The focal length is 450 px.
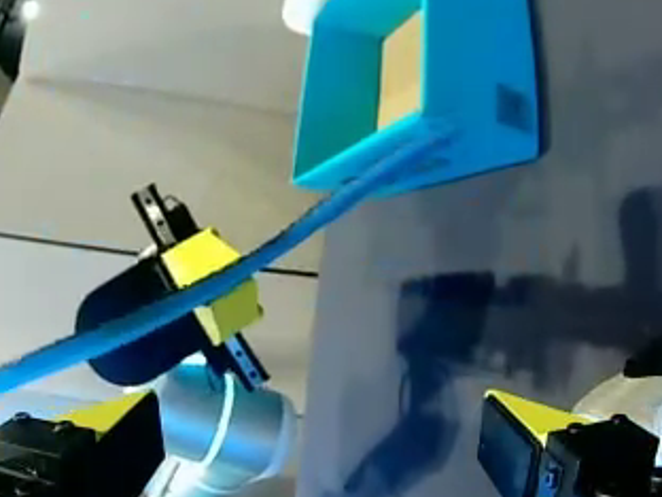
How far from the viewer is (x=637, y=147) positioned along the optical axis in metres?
0.288

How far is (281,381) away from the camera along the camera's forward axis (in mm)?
1925

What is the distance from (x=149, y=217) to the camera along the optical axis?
0.799 ft

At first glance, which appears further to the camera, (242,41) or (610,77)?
(242,41)

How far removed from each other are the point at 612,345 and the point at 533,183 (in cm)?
17.6

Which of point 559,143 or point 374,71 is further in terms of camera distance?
point 374,71

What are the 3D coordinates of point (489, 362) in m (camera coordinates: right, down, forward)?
(0.163, 0.118, 0.432)

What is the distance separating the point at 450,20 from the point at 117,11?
1.727 m

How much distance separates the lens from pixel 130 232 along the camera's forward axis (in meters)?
1.494

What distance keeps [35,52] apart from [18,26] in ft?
13.663

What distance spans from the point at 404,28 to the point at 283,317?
130.2cm

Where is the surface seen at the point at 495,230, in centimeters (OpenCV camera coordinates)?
(17.4, -1.8, 45.0)

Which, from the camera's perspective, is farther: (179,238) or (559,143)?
(559,143)

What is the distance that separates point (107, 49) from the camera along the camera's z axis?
1576 mm

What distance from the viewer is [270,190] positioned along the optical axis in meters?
1.766

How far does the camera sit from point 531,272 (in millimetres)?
393

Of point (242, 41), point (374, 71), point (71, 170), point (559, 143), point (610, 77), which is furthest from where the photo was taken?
point (242, 41)

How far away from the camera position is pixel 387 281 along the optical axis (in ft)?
2.158

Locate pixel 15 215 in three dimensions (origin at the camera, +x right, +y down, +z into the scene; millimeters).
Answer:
(-1140, -112, 1326)

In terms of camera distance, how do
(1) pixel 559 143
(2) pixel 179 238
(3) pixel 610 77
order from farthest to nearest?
(1) pixel 559 143 → (3) pixel 610 77 → (2) pixel 179 238

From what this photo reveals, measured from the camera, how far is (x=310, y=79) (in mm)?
691

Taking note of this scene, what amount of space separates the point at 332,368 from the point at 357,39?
1.961 feet

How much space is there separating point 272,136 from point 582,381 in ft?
5.617
